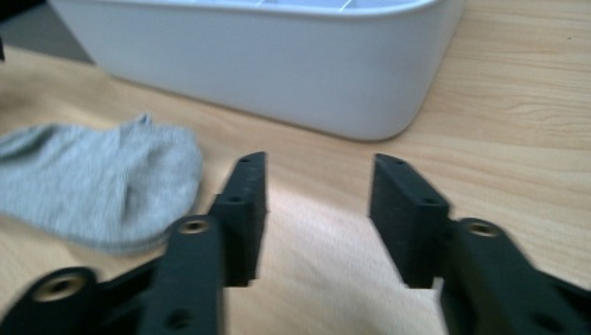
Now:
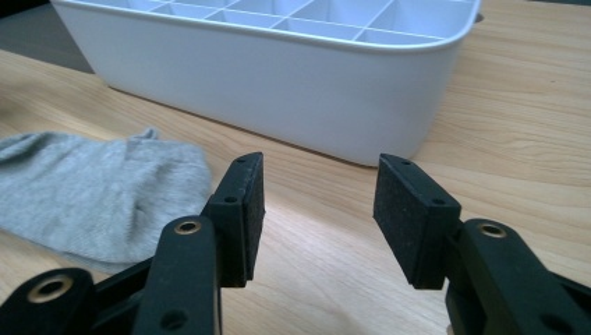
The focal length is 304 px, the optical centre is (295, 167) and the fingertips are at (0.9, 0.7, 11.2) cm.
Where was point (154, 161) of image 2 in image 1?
[146, 145]
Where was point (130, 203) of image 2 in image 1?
[122, 186]
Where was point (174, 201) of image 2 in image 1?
[166, 183]
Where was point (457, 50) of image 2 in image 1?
[454, 10]
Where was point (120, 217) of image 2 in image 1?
[114, 200]
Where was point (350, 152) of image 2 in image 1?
[343, 127]
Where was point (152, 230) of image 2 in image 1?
[145, 211]
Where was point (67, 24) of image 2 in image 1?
[65, 17]
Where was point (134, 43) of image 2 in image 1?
[127, 31]
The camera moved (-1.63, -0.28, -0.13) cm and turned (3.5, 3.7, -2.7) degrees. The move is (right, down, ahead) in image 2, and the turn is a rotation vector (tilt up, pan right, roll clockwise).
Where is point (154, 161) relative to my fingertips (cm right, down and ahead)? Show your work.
Match in image 1: (146, 145)
Lens distortion: small
Without the rotation = (146, 145) rotated by (-3.5, -3.7, 2.7) degrees = (122, 155)
Shift in x = 122 - 154 = -32 px
Pixels from centre = 122 - 295 = -173 px
Depth = (focal length × move right - pixels from centre × move ahead) / shift = (304 × (-1.63) - (-173) × (-0.13)) / (-32) = (-495.52 - 22.49) / (-32) = -518.01 / (-32) = 16.2 cm
Right of the camera = (x - centre x) × depth / focal length = (154 - 295) × 16.2 / 304 = -7.5 cm
Down from the camera = (y - centre y) × depth / focal length = (161 - 167) × 16.2 / 304 = -0.3 cm
Offset = (right, down, depth) - fingertips = (-7.5, -0.3, 16.2) - (0.9, 0.7, 11.2) = (-8.4, -1.0, 5.0) cm
Would closing now pinch that exact spot? no
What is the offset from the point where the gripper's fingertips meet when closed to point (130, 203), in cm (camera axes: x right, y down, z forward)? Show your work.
Match in image 1: (122, 186)
Lens distortion: small
Without the rotation = (122, 186) rotated by (-3.5, -3.7, 2.7) degrees = (93, 197)
Shift in x = 93 - 130 = -37 px
Pixels from centre = 93 - 295 = -202 px
Depth = (focal length × move right - pixels from centre × move ahead) / shift = (304 × (-1.63) - (-202) × (-0.13)) / (-37) = (-495.52 - 26.26) / (-37) = -521.78 / (-37) = 14.1 cm
Right of the camera = (x - centre x) × depth / focal length = (130 - 295) × 14.1 / 304 = -7.7 cm
Down from the camera = (y - centre y) × depth / focal length = (203 - 167) × 14.1 / 304 = 1.7 cm
Offset = (right, down, depth) - fingertips = (-7.7, 1.7, 14.1) - (0.9, 0.7, 11.2) = (-8.6, 1.0, 2.9) cm
Would closing now pinch that exact spot? no
